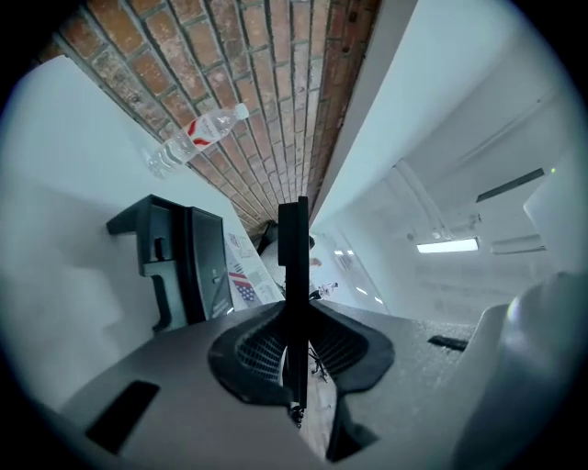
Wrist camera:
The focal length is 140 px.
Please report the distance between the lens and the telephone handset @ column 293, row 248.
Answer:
10.1 cm
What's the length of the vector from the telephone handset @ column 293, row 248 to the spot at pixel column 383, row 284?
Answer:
381.3 cm
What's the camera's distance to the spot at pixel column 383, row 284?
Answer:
298.5 cm
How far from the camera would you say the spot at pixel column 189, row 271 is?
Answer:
11.5 cm
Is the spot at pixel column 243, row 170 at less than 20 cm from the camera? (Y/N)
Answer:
N
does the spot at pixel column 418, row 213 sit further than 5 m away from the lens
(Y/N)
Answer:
N
